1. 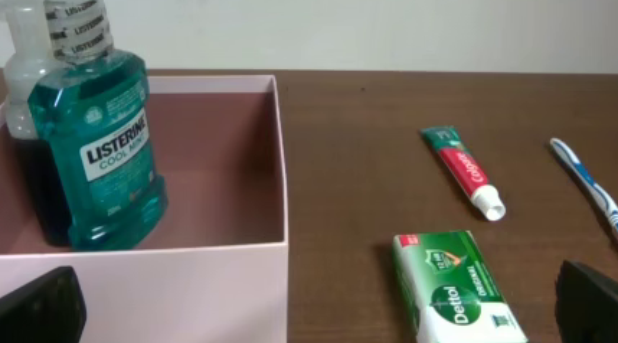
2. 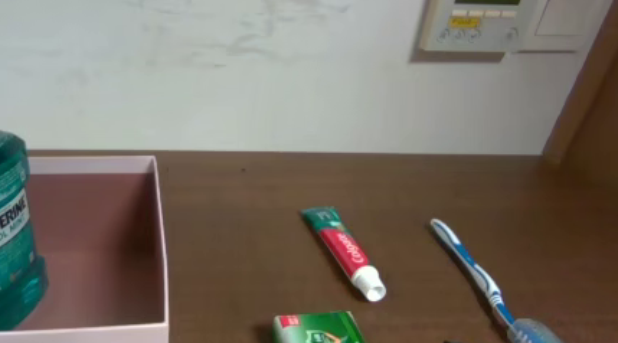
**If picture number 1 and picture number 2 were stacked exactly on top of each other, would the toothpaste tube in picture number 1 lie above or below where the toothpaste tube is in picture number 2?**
Above

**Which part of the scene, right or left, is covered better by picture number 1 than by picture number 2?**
Left

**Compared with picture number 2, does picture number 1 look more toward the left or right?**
Left

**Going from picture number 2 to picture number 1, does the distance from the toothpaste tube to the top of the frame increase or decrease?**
Decrease

